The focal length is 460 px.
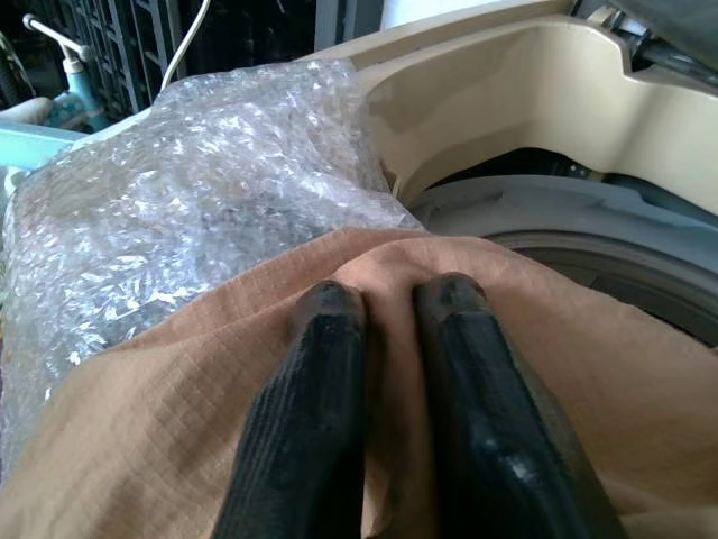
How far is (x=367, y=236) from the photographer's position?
0.12 meters

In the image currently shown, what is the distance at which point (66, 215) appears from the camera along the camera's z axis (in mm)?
149

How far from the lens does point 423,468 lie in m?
0.07

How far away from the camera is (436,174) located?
1.047ft

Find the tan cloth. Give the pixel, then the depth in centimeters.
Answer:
[167,428], 8.0 centimeters

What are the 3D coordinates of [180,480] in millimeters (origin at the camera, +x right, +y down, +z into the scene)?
(-32, 38, 79)

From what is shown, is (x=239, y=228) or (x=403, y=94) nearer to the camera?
(x=239, y=228)

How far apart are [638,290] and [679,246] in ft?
0.15

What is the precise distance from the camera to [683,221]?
34.3 centimetres

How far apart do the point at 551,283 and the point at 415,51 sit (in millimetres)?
209

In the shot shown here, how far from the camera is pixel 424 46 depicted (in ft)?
0.90

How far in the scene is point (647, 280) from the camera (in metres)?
0.36

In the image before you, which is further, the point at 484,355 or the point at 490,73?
the point at 490,73

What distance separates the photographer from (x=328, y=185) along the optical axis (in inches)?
5.68

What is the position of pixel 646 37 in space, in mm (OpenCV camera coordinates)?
(196, -156, 315)

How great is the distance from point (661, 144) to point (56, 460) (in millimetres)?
385

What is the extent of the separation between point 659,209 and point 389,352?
1.149 ft
